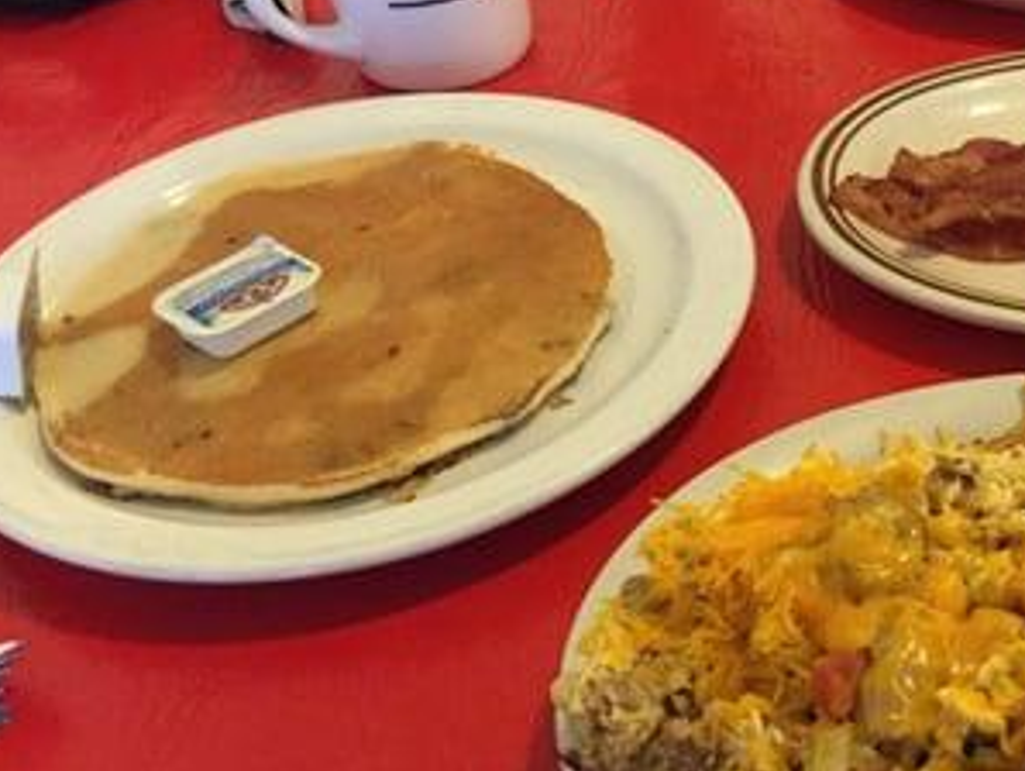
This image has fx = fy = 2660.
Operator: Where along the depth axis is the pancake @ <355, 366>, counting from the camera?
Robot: Somewhere near 832 millimeters.
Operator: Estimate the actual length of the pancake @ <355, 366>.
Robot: Probably 187 millimeters.
